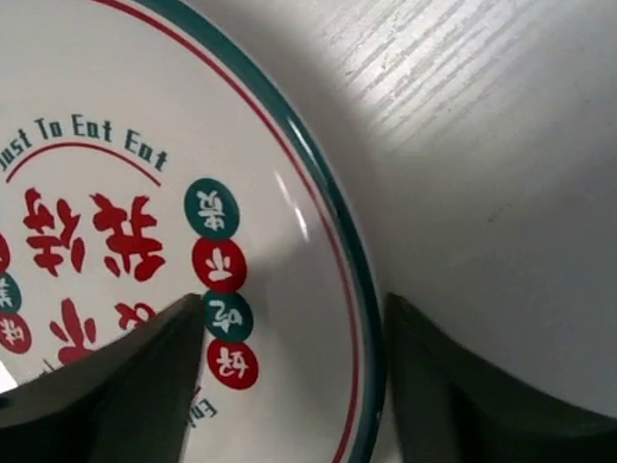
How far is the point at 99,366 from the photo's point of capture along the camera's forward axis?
0.302ft

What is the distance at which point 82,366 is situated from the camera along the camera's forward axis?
0.304 ft

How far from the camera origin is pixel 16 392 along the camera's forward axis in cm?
8.1

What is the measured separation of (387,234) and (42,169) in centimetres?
10.2

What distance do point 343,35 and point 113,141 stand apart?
2.62 inches

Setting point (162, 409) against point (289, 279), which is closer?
point (162, 409)

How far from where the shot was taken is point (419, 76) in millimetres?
127

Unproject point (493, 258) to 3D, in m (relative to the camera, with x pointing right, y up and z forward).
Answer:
(0.046, -0.007, 0.133)

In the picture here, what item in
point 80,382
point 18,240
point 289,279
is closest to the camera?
point 80,382

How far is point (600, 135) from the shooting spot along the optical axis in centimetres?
11.7

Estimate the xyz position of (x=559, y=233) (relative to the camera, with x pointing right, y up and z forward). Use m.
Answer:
(0.059, -0.001, 0.126)

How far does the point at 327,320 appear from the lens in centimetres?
13.7

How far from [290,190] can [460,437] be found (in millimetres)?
71

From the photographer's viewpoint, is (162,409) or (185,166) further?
(185,166)

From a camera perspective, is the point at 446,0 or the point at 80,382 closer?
the point at 80,382

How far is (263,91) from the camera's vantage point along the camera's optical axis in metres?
0.122

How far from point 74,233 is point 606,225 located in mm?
144

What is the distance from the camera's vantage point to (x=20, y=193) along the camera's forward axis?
167mm

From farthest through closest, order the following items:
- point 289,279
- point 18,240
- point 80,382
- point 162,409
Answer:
point 18,240, point 289,279, point 162,409, point 80,382

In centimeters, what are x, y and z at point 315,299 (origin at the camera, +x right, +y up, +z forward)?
(0.2, -1.7, 13.7)

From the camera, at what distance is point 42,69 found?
14.7cm

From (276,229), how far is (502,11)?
71 millimetres
